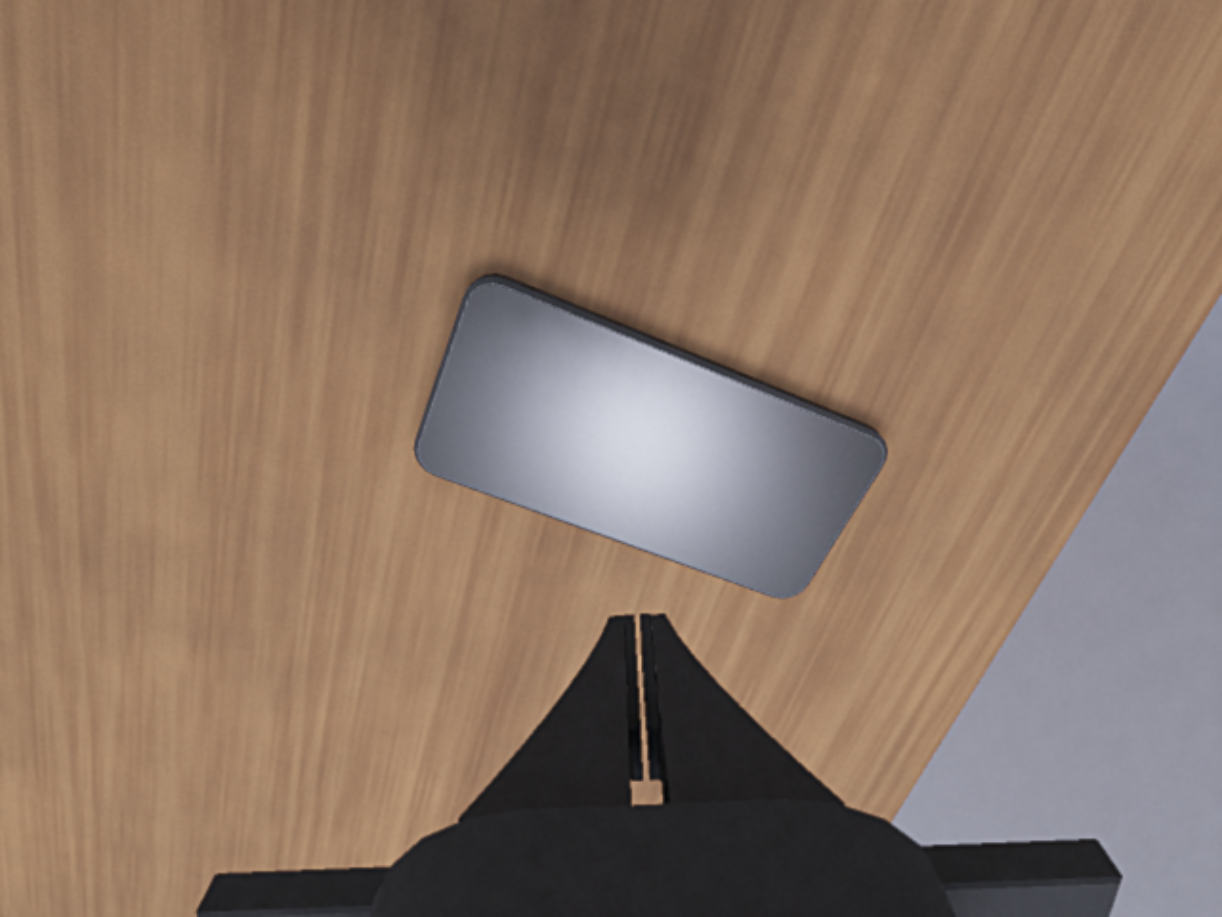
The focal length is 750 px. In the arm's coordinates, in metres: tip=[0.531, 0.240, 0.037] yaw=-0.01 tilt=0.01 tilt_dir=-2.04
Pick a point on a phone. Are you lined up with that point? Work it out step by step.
Phone: pixel (642, 440)
Spot straight below the gripper: (626, 429)
Offset right in the image ≈ 0.005 m
Offset up in the image ≈ -0.004 m
Image right, in the arm's axes = (cos(yaw), sin(yaw)) = (cos(-0.01), sin(-0.01)) = (1.000, -0.010)
Image up, in the arm's axes = (-sin(yaw), cos(yaw)) = (0.010, 1.000)
Move = offset right · image right + offset up · image up = 0.005 · (1.000, -0.010) + (-0.004) · (0.010, 1.000) = (0.005, -0.004) m
New position = tip + move = (0.531, 0.240) + (0.005, -0.004) = (0.536, 0.236) m
Length of the move = √(0.005² + (-0.004)²) = 0.006 m
Lined up (within 0.02 m)? 0.006 < 0.02, so yes
